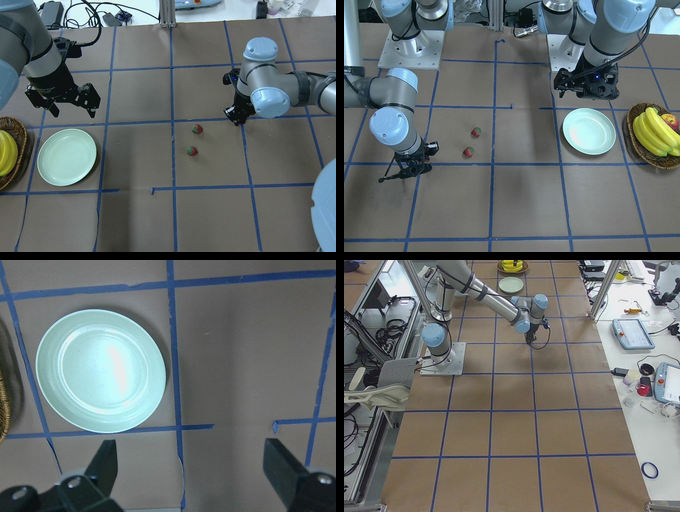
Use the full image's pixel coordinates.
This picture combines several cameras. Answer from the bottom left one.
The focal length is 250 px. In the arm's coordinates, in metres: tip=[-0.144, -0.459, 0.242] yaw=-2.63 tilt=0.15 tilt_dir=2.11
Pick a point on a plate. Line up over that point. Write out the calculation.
Plate: at (100, 370)
Where the gripper would land: (181, 356)
Offset right in the image ~ -0.130 m
Offset up in the image ~ -0.019 m
Image right, in the arm's axes = (cos(yaw), sin(yaw)) = (cos(-2.63), sin(-2.63)) = (-0.872, -0.490)
Image up, in the arm's axes = (-sin(yaw), cos(yaw)) = (0.490, -0.872)
Move = offset right * image right + offset up * image up = -0.130 * (-0.872, -0.490) + (-0.019) * (0.490, -0.872) = (0.104, 0.080) m
Target = tip + move = (-0.144, -0.459) + (0.104, 0.080) = (-0.040, -0.379) m
Distance to move = sqrt(0.104**2 + 0.080**2) = 0.131 m
Already lined up (within 0.02 m)? 0.131 >= 0.02, so no
